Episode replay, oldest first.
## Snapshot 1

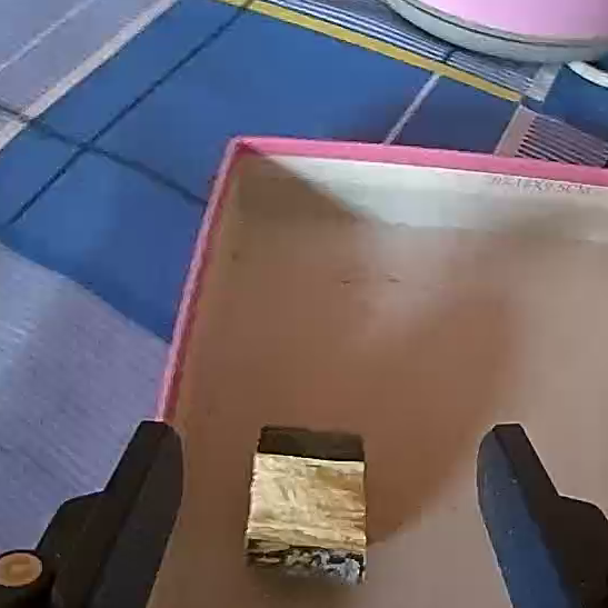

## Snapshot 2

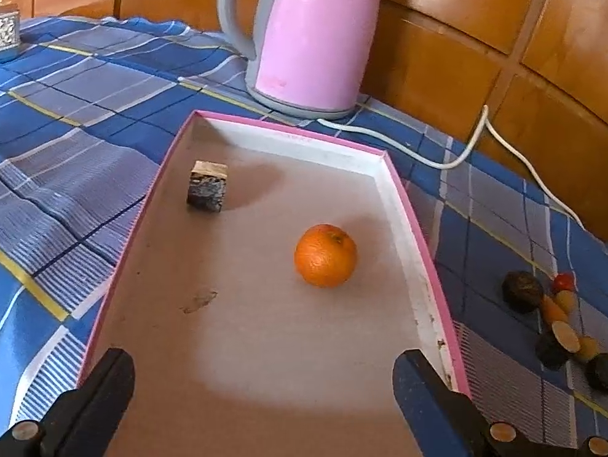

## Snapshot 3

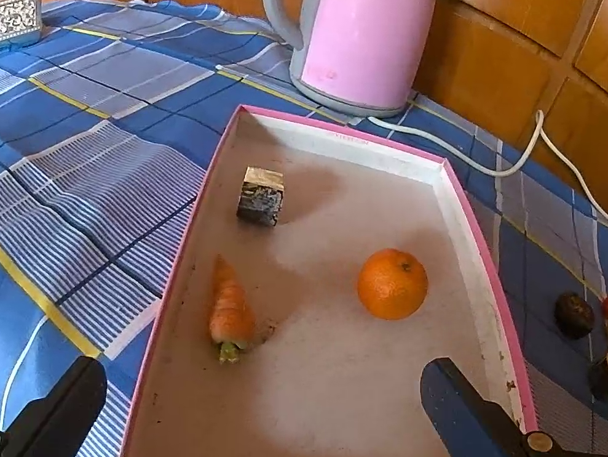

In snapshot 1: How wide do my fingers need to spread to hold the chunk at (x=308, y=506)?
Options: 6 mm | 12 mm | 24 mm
24 mm
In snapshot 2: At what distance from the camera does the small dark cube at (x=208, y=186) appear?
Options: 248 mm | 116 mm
248 mm
